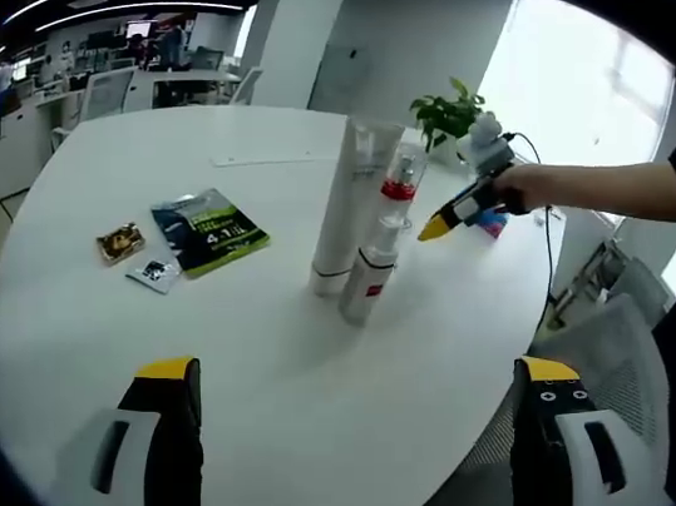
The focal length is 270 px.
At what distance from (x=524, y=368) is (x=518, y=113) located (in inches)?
103.34

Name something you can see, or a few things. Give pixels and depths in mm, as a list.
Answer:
- tall white tube (350, 199): 214 mm
- round white table (266, 356): 213 mm
- red collar (396, 188): 240 mm
- green packet (210, 233): 306 mm
- red label (375, 289): 236 mm

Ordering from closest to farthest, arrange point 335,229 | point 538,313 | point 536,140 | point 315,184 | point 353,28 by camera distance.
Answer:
1. point 335,229
2. point 538,313
3. point 315,184
4. point 536,140
5. point 353,28

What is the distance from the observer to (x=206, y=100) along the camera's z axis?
2618 mm

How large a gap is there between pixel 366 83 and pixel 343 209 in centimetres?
333.3

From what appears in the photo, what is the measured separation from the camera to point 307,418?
0.586 ft

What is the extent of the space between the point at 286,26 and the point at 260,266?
9.561ft

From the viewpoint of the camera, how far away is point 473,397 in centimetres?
21.9

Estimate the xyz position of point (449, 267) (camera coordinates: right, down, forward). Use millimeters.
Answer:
(177, 24, 396)

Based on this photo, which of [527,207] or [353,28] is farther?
[353,28]

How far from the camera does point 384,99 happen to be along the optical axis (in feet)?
8.898

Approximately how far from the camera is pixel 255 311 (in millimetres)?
247

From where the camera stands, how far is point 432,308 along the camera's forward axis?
0.312 meters

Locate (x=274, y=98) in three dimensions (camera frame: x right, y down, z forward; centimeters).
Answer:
(-74.6, -170.8, 253.4)

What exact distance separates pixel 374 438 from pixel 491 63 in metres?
2.895

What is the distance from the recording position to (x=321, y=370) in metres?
0.217

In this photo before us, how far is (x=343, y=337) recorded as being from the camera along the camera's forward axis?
0.820ft

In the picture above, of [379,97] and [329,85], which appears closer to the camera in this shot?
[379,97]
